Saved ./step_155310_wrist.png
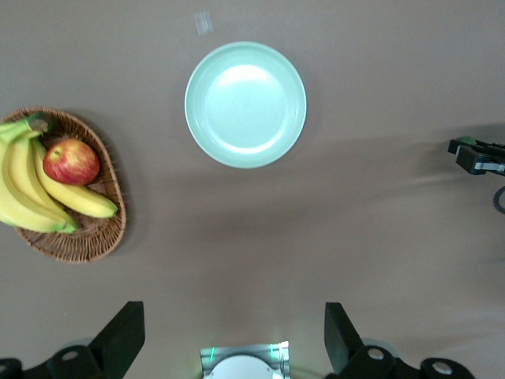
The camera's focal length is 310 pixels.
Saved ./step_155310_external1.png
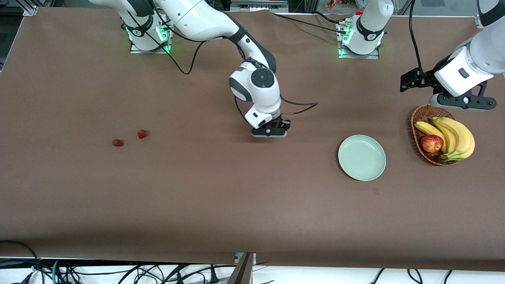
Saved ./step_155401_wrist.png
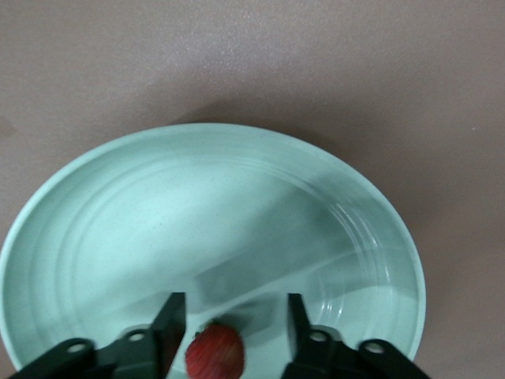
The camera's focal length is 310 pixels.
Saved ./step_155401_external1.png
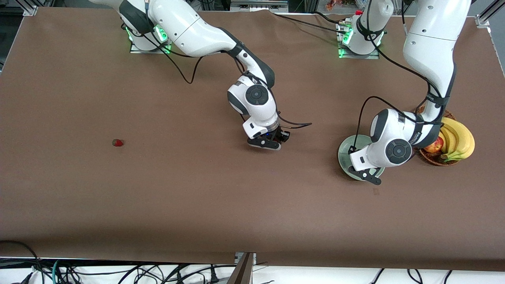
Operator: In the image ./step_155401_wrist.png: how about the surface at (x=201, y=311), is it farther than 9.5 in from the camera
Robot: no
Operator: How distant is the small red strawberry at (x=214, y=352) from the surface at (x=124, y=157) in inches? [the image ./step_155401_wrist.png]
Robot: 3.9 in
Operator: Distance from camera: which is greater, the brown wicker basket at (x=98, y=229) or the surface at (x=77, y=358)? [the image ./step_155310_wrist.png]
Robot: the brown wicker basket at (x=98, y=229)
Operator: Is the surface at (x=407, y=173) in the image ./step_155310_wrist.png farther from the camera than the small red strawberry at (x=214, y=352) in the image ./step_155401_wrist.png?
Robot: yes
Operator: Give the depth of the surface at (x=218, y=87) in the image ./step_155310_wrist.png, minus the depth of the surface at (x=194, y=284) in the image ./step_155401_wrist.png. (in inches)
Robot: 13.6 in
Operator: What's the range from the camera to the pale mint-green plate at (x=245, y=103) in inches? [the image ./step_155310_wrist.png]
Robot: 20.1 in
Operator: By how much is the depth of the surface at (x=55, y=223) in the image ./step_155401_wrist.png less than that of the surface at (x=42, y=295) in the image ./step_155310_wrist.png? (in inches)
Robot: 19.1 in
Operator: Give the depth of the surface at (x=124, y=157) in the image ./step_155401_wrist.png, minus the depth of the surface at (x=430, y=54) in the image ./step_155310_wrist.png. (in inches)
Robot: -14.8 in
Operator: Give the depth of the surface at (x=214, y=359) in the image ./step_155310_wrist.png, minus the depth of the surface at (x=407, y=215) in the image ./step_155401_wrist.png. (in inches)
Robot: 20.7 in
